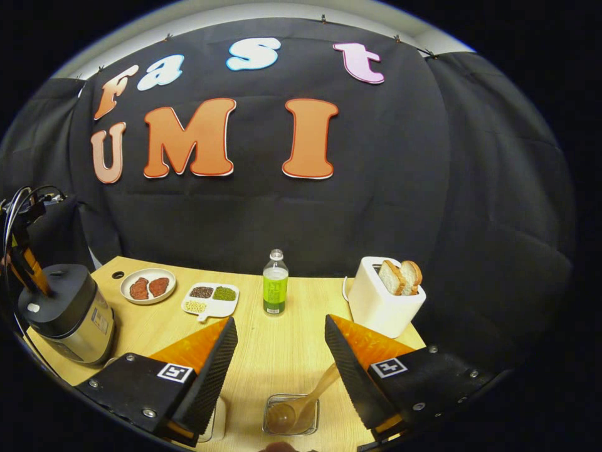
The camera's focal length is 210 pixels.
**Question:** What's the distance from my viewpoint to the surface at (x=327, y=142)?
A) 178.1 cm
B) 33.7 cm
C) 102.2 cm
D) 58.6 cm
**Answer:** D) 58.6 cm

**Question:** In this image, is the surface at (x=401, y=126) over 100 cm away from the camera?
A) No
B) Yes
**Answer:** A) No

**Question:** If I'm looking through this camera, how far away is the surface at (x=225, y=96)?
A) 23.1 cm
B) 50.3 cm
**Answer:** B) 50.3 cm

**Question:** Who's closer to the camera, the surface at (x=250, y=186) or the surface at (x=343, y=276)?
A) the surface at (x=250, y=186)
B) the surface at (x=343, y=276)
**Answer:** A) the surface at (x=250, y=186)

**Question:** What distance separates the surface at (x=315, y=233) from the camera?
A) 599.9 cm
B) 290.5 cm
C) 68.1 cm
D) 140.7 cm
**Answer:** C) 68.1 cm

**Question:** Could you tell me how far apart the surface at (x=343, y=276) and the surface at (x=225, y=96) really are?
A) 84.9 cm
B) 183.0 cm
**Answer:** A) 84.9 cm

